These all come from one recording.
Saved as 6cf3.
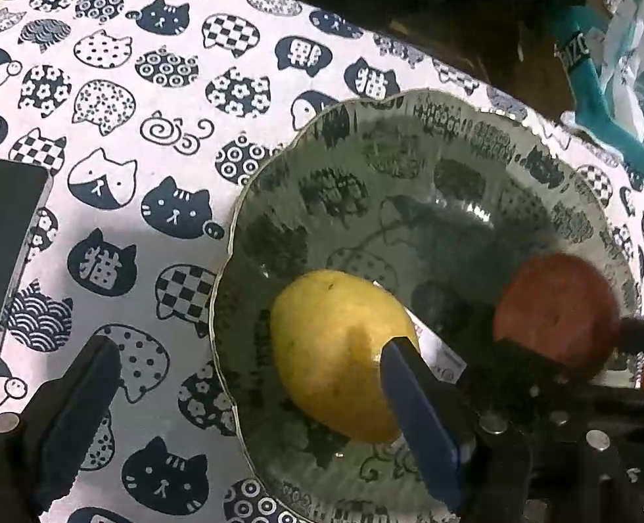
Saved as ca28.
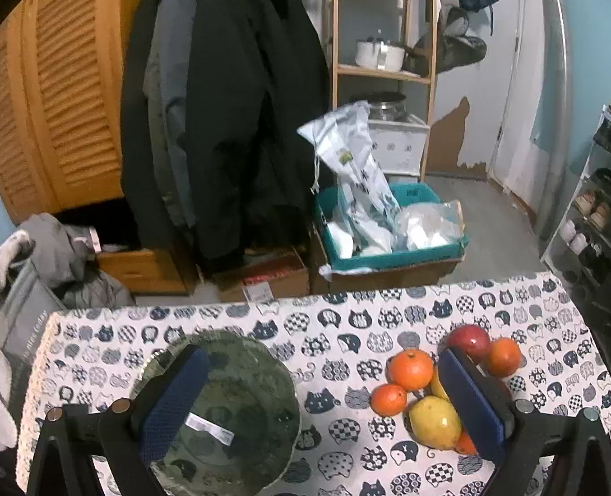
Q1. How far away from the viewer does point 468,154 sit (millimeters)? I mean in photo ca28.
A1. ~1589 millimetres

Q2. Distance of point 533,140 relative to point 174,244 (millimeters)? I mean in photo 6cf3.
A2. ~226 millimetres

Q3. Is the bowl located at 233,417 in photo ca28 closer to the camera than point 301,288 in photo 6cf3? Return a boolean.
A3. False

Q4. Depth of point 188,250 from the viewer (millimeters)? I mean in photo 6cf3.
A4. ~207 millimetres

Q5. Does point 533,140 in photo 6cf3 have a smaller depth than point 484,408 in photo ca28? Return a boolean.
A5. False

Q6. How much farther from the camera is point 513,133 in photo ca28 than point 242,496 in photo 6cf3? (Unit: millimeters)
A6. 1191 millimetres

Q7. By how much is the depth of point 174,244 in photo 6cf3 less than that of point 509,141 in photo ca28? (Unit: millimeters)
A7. 1202 millimetres

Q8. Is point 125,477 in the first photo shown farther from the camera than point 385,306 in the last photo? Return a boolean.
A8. False

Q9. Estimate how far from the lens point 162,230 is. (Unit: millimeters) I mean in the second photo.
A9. ~621 millimetres

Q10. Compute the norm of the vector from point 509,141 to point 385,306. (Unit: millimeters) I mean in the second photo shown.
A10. ~1789 millimetres

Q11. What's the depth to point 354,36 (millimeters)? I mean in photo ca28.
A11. ~784 millimetres

